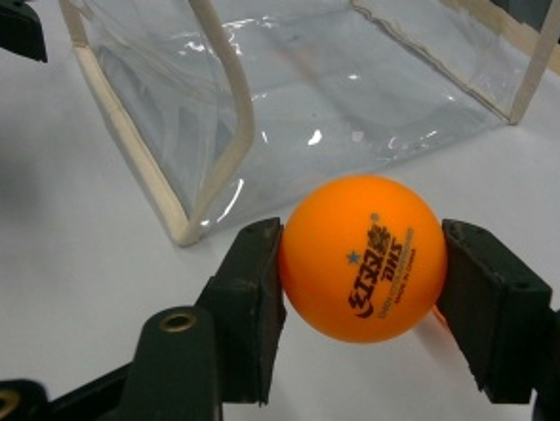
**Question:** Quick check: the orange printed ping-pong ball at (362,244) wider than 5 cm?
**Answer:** no

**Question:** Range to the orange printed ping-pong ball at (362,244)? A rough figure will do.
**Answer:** Maybe 7 cm.

